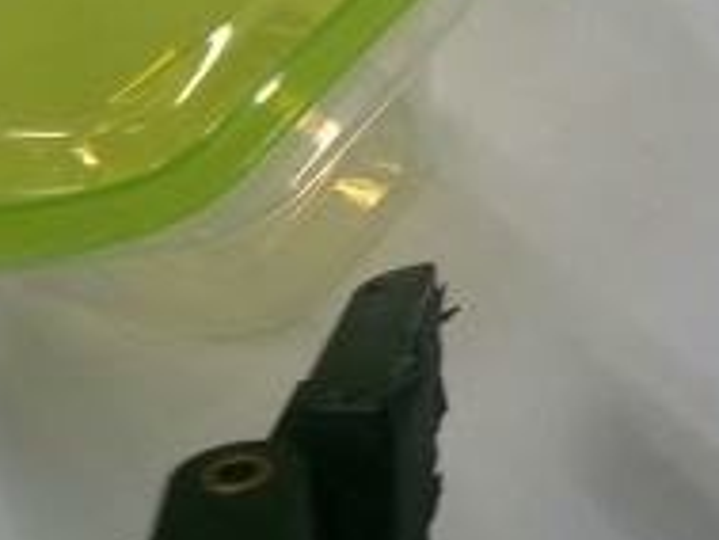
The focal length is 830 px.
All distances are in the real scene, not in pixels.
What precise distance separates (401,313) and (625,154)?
0.084 m

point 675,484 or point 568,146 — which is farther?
point 568,146

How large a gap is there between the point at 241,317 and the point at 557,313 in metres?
0.058

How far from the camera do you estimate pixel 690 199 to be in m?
0.147

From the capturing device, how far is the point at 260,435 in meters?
0.148

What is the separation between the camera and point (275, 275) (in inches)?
6.39

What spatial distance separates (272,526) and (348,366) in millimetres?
20

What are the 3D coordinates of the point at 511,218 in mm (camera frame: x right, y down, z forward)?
(29, -10, 155)

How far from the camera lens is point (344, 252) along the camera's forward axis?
0.160m

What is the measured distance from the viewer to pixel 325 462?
0.073m

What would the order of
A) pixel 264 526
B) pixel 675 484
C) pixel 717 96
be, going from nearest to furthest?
pixel 264 526, pixel 675 484, pixel 717 96

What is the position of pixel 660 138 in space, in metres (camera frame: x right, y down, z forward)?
(0.058, -0.026, 0.154)

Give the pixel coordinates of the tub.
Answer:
(97,74)

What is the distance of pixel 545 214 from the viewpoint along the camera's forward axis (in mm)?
153

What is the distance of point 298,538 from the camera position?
0.062m

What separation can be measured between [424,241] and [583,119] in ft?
0.133

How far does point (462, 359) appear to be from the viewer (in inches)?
5.69

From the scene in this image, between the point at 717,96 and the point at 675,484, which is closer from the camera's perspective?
the point at 675,484
